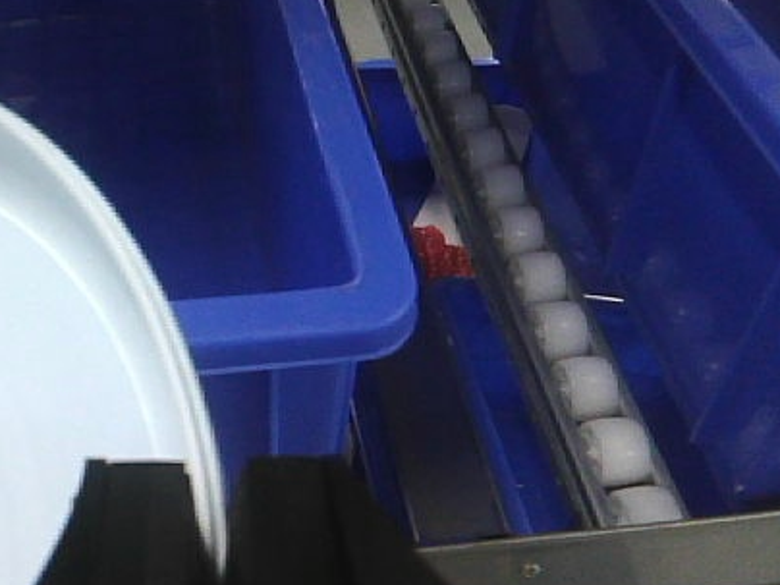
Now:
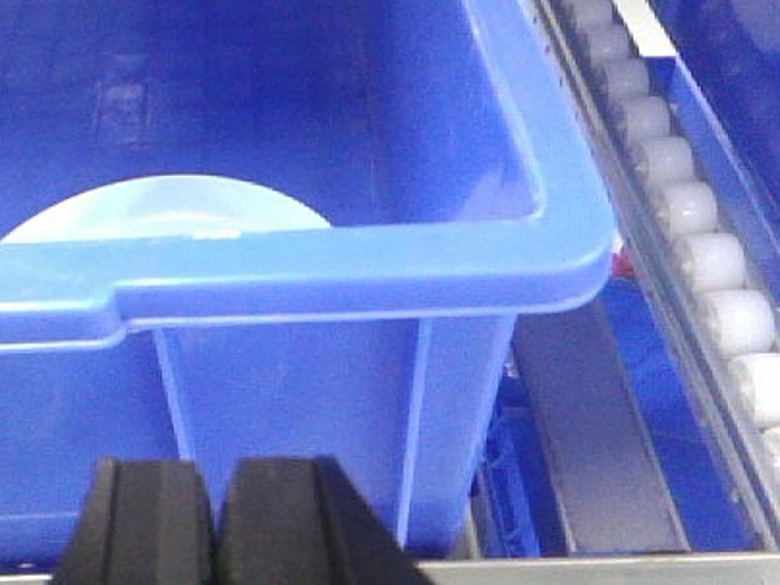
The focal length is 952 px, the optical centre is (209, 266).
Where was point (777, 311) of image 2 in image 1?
[592, 317]
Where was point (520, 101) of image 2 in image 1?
[346, 180]
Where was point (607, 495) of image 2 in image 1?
[445, 491]
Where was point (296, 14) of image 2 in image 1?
[175, 53]
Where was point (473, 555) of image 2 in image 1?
hidden
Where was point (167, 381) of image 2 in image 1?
hidden
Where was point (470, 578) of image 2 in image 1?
hidden
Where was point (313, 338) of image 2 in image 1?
hidden
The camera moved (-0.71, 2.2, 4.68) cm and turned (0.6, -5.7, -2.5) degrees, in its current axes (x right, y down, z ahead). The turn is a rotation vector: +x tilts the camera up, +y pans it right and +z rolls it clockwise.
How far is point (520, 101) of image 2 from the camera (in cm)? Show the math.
In image 1: (346, 180)
Lens distortion: small
Corrected for the turn = (346, 180) rotated by (-0.6, 5.7, 2.5) degrees = (448, 197)
Disparity in y = 197 − 101 = 96 px
Pixels from centre = 197 − 266 = -69 px
Depth = (focal length × move down − pixels from centre × move ahead) / disparity = (952 × 2.2 − (-69) × 4.68) / 96 = (2094.4 − (-322.92)) / 96 = 2417.32 / 96 = 25.2 cm
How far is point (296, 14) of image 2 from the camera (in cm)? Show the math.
In image 1: (175, 53)
Lens distortion: small
Corrected for the turn = (175, 53) rotated by (-0.6, 5.7, 2.5) degrees = (279, 64)
Disparity in y = 64 − 14 = 50 px
Pixels from centre = 64 − 266 = -202 px
Depth = (focal length × move down − pixels from centre × move ahead) / disparity = (952 × 2.2 − (-202) × 4.68) / 50 = (2094.4 − (-945.36)) / 50 = 3039.76 / 50 = 60.8 cm
